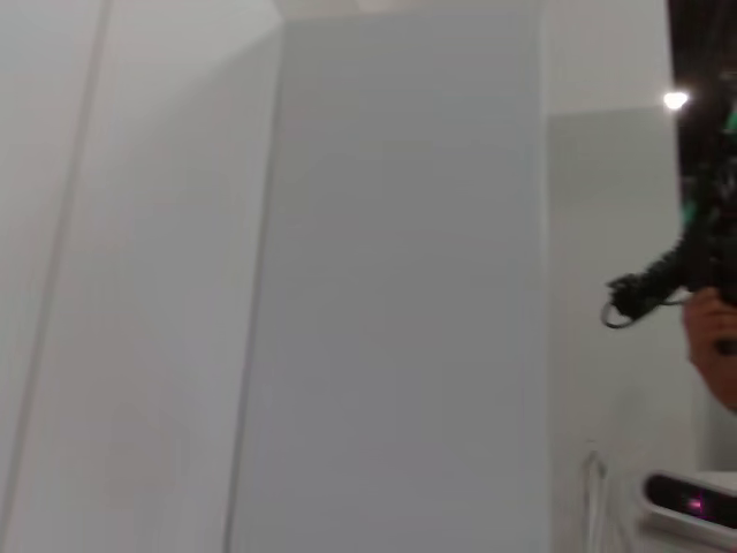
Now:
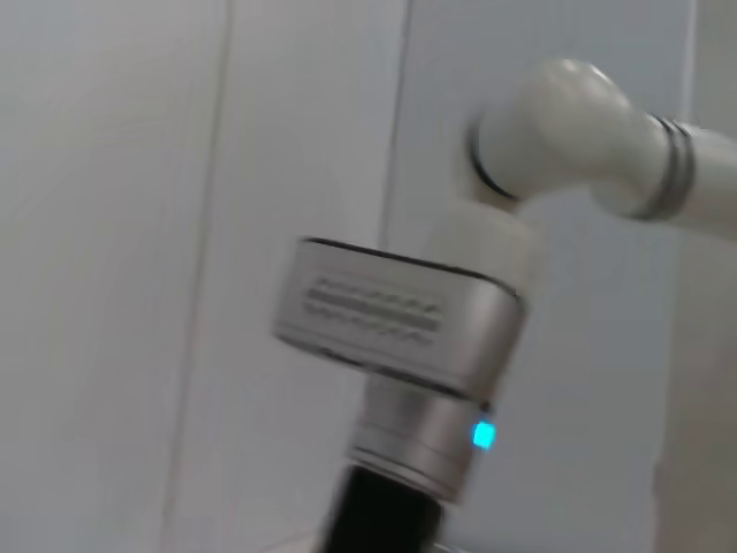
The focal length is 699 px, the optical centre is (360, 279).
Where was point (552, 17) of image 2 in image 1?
[402, 177]
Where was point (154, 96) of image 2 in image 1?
out of view
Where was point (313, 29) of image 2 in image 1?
[156, 186]
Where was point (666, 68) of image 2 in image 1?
[514, 226]
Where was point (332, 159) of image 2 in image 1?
[178, 325]
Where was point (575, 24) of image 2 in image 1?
[425, 184]
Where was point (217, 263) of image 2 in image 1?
[30, 471]
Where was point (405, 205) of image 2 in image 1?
[262, 369]
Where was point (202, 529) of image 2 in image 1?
out of view
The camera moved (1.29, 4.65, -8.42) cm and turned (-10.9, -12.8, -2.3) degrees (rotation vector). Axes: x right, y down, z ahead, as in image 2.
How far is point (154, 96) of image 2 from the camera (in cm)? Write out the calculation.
Match in image 1: out of view, so can't triangulate
Depth by eye: about 60.6 cm
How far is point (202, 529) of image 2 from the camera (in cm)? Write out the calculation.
Match in image 1: out of view, so can't triangulate
Depth by eye: about 72.9 cm
